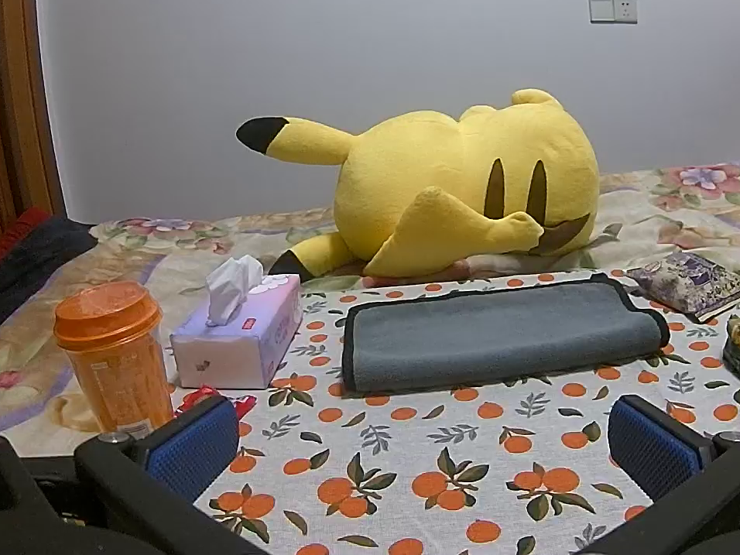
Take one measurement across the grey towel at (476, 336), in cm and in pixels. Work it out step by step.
True span ~ 29.5 cm
Edge pixels: (343, 353), (658, 314)
Span in pixels = sqrt((658 - 343)**2 + (353 - 314)**2) = 317 px
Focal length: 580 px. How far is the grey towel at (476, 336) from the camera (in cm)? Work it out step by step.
Depth = focal length * true span / span in pixels = 580 * 29.5 / 317 = 54.0 cm
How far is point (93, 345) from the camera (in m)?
0.33
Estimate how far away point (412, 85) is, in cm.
176.0
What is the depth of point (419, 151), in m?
0.77
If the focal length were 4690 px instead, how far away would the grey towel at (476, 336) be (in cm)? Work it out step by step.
Depth = focal length * true span / span in pixels = 4690 * 29.5 / 317 = 436.5 cm
